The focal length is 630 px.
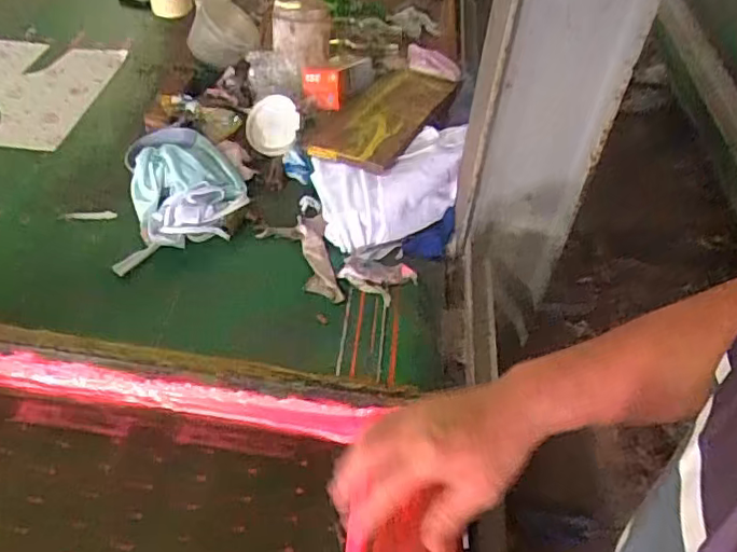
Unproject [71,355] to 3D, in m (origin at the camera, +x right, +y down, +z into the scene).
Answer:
(-0.315, 0.084, 0.672)

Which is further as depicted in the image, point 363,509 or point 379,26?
point 379,26

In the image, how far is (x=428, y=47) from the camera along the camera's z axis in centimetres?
125.4

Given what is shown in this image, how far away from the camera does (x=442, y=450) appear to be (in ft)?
1.60

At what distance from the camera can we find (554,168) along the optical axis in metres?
0.84

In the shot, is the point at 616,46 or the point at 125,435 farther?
the point at 616,46

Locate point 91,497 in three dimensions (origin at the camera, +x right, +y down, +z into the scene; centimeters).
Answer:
(-26.3, 21.0, 60.0)

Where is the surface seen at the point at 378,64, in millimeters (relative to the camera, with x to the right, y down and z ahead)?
(20, -404, 1206)

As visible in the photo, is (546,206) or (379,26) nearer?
(546,206)

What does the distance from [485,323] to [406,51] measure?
0.70m

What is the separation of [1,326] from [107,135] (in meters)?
0.44

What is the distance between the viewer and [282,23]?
1.09 meters

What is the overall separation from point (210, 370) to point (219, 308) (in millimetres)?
169

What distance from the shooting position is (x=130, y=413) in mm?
669

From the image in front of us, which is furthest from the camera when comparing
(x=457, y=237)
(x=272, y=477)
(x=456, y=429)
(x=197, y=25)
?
(x=197, y=25)

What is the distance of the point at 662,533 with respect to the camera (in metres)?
0.33

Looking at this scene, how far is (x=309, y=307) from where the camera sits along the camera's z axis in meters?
0.83

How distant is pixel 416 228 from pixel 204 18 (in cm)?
52.0

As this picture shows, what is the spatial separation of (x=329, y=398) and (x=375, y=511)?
185 millimetres

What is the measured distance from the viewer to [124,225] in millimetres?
894

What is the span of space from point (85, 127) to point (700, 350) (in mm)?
918

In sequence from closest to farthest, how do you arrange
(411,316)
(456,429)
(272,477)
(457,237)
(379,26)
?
(456,429), (272,477), (411,316), (457,237), (379,26)

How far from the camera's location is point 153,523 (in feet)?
1.92
